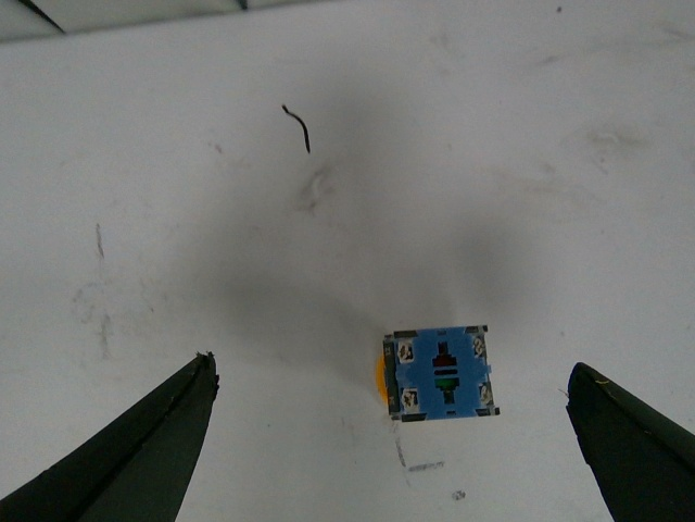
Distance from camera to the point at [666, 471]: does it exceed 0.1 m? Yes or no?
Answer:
No
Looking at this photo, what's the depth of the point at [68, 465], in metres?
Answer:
0.06
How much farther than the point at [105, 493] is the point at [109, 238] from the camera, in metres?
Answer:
0.17
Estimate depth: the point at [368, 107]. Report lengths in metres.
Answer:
0.25
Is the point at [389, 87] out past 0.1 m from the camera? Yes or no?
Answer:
Yes
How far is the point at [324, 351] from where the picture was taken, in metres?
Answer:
0.21
